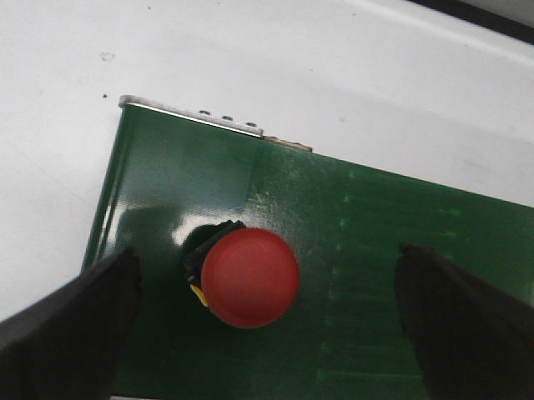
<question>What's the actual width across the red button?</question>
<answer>Close to 4 centimeters.</answer>
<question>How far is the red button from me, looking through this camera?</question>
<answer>I'd estimate 16 centimeters.</answer>
